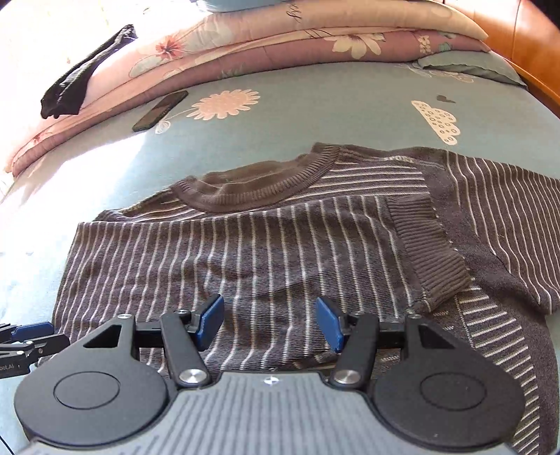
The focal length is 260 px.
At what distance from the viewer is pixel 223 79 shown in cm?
58.0

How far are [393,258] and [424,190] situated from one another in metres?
0.097

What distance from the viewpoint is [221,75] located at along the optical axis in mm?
579

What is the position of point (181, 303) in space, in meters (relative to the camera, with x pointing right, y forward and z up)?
(-0.081, 0.220, -0.056)

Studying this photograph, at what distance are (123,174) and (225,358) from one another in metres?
0.360

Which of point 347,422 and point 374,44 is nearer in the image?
point 347,422

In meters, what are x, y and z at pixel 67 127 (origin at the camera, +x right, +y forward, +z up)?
(-0.700, 0.621, 0.388)

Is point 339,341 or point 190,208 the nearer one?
point 339,341

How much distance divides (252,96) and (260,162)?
0.255m

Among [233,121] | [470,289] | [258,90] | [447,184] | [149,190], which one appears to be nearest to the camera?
[470,289]

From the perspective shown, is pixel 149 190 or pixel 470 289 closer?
pixel 470 289

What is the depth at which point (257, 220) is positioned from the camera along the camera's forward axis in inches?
9.67

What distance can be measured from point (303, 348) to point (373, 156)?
22.6 centimetres

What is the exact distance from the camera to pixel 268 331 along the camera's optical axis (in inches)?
7.41

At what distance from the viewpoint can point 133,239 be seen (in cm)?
27.4

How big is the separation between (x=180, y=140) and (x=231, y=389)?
1.409 feet

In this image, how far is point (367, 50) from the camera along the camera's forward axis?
501 millimetres

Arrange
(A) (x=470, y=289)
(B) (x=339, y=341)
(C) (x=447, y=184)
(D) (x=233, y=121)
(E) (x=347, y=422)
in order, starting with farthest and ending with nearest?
(D) (x=233, y=121)
(C) (x=447, y=184)
(A) (x=470, y=289)
(B) (x=339, y=341)
(E) (x=347, y=422)

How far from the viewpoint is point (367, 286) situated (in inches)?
7.56

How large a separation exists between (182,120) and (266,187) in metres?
0.308

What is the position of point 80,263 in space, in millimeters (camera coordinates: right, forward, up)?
(-242, 264, -28)

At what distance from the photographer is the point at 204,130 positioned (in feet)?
1.336

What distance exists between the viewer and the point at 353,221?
0.222m
